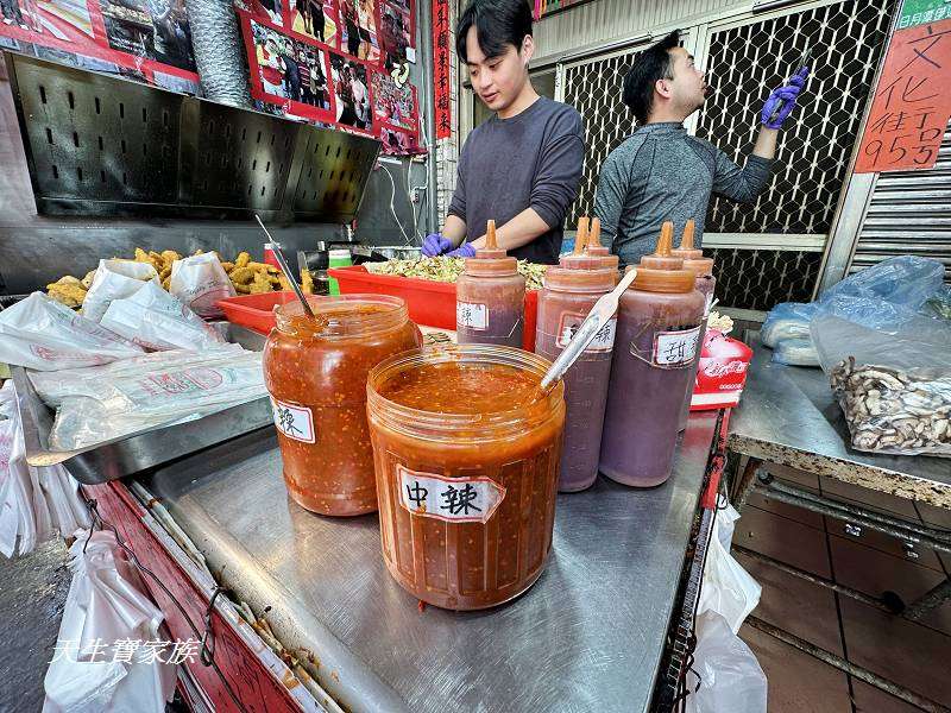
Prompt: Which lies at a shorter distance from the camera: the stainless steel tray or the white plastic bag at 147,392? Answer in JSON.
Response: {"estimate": "stainless steel tray"}

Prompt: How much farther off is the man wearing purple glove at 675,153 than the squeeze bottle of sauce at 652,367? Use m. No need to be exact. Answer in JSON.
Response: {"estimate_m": 0.69}

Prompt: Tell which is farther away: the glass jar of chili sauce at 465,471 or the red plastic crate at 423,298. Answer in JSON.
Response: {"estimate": "red plastic crate"}

